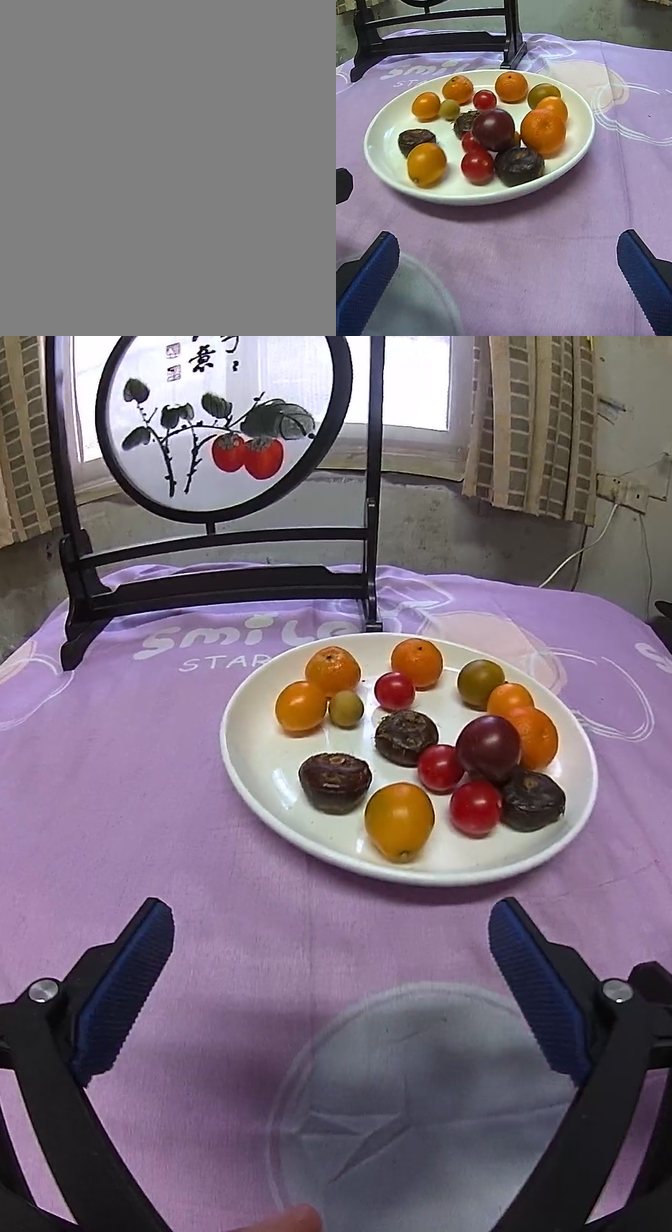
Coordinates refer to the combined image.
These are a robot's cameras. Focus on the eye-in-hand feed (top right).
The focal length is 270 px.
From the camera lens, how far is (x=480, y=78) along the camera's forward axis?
0.39 m

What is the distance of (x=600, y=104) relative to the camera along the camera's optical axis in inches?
13.48

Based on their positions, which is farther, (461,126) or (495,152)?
(461,126)

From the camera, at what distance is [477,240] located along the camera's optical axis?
21.8 centimetres

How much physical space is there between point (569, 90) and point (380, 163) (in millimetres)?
241

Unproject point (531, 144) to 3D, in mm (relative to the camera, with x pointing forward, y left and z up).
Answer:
(263, -27, 22)

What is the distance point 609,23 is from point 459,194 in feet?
3.29

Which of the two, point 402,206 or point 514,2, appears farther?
point 514,2

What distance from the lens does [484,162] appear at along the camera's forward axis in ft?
0.80

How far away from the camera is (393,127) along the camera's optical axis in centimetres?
32.3

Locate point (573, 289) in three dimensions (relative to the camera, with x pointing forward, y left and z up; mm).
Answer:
(180, -49, -88)

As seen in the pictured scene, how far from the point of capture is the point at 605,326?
0.15 metres

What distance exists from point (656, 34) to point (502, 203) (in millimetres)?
1041

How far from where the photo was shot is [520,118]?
13.23 inches

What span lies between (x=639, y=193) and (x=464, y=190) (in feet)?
0.54

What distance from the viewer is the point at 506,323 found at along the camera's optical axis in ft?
0.54

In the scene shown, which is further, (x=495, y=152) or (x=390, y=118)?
(x=390, y=118)
